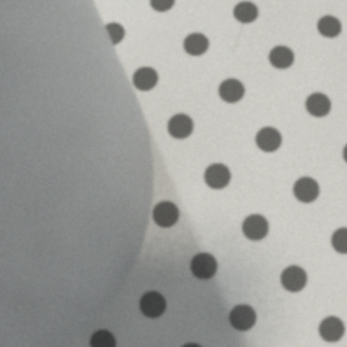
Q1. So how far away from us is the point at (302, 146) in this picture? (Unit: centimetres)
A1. about 11.6 cm

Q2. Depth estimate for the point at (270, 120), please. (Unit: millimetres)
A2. about 117 mm

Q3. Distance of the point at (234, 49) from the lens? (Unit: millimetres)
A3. about 120 mm

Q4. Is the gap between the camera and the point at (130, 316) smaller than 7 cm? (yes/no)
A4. no

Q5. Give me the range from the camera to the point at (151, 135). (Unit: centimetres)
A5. about 11.8 cm

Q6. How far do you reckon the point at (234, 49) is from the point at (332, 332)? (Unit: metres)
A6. about 0.058 m

